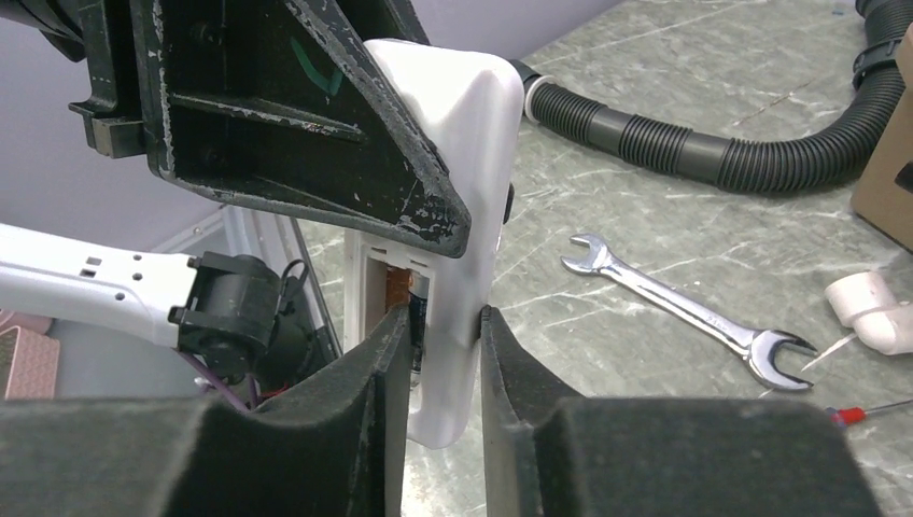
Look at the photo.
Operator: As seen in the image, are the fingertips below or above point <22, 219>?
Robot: below
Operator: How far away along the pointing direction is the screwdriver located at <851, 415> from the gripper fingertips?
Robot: about 0.04 meters
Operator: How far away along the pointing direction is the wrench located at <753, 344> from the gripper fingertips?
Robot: about 0.10 meters
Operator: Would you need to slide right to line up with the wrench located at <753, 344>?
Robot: yes
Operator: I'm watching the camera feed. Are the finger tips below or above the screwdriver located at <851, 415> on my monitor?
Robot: above
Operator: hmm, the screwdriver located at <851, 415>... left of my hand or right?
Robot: right
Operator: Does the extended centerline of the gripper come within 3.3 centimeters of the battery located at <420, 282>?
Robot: yes
